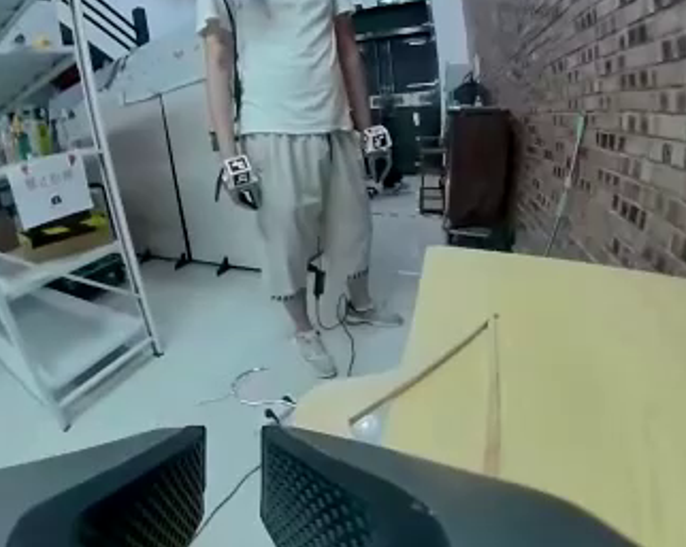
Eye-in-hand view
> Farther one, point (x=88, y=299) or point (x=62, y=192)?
Point (x=88, y=299)
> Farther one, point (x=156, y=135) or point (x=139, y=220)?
Point (x=139, y=220)
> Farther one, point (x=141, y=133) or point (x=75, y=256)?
Point (x=141, y=133)
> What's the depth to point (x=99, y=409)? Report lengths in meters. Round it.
1.0 meters
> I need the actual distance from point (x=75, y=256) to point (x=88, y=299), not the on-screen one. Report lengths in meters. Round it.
1.2 meters
